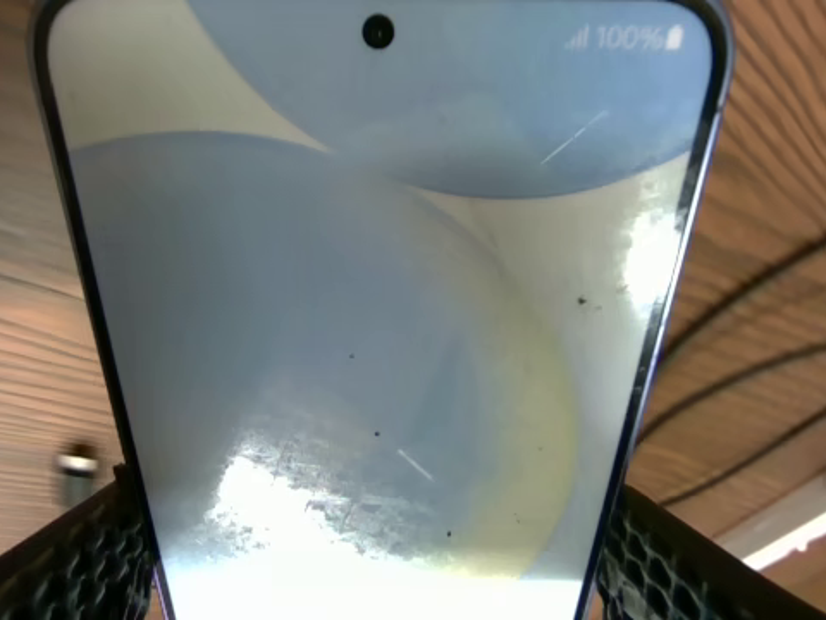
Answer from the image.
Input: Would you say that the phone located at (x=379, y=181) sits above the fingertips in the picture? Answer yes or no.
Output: yes
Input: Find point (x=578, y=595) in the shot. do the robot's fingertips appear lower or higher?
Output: higher
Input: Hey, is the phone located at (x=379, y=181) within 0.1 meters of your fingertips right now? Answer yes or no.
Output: yes
